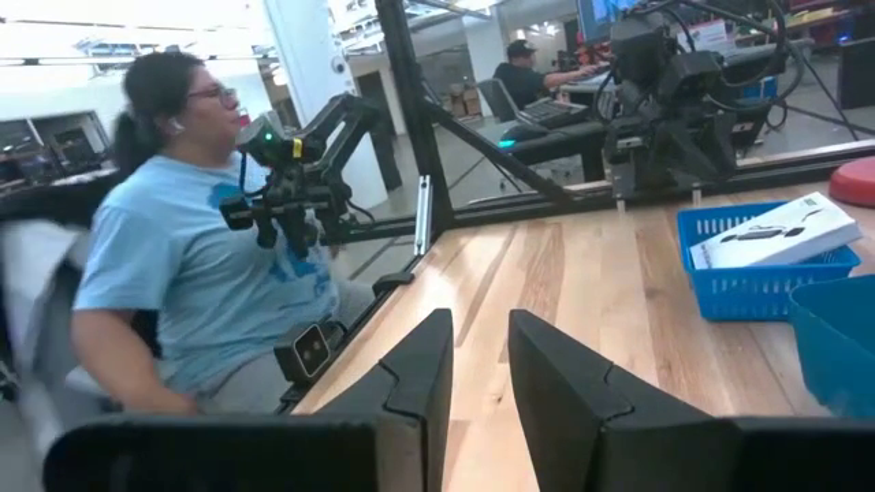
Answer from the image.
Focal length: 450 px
- depth reading for the small basket at (743,294): 367 millimeters
- lateral gap to the small basket at (743,294): 241 millimeters to the right
